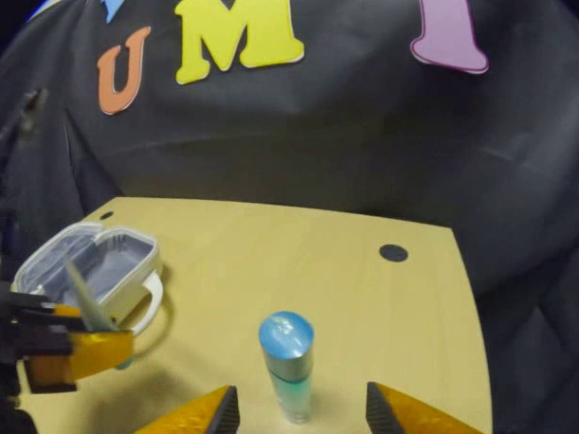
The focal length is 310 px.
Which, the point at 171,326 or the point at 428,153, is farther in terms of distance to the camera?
the point at 428,153

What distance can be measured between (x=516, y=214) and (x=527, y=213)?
2.9 cm

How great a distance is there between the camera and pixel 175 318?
1.426 ft

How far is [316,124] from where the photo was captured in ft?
2.128

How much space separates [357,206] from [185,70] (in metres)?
0.565

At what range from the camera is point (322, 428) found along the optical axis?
25.7 cm

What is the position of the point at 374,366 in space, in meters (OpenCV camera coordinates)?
(0.108, 0.205, 0.334)

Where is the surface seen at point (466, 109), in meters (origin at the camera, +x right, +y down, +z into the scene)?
(0.351, -0.274, 0.535)

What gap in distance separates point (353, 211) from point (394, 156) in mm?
179

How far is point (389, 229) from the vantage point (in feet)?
2.099

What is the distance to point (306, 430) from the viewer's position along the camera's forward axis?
0.839ft

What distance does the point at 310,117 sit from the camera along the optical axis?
646 millimetres

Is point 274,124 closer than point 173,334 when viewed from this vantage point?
No

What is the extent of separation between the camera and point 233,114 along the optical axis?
27.26 inches

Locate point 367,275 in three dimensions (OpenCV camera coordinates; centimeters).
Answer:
(13.2, 10.8, 50.5)

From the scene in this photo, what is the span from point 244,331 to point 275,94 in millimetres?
546

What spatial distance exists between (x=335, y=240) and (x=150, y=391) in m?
0.452

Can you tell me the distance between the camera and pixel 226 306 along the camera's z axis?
18.02 inches

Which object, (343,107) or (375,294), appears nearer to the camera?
(375,294)

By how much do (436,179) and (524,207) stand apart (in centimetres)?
23.4

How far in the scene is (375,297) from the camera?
45.4 centimetres
